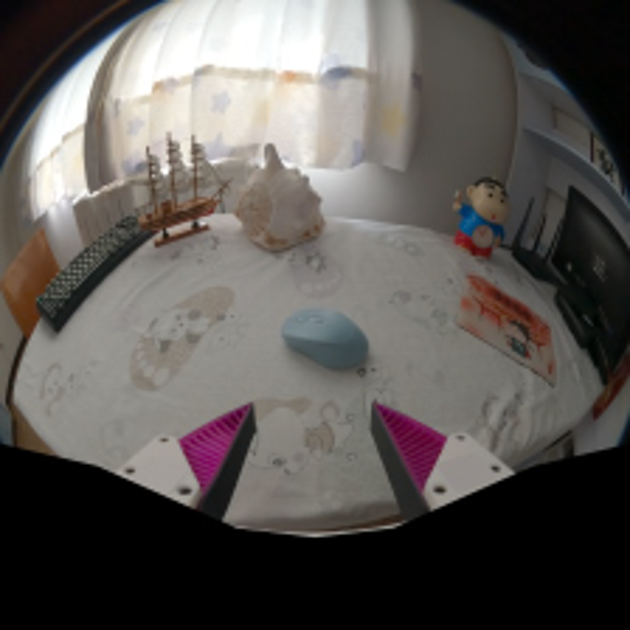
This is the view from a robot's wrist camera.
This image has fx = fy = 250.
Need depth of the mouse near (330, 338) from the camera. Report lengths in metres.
Its depth is about 0.261 metres.
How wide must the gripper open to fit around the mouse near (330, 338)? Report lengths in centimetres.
Close to 5.7 centimetres.
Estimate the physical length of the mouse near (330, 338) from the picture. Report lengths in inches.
About 3.8 inches, I think.
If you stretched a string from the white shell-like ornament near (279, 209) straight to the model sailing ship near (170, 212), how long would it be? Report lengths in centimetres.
22.3 centimetres or so.
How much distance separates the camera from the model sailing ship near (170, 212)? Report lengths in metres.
It's about 0.390 metres away.
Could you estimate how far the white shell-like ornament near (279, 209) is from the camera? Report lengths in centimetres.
39.9 centimetres or so.
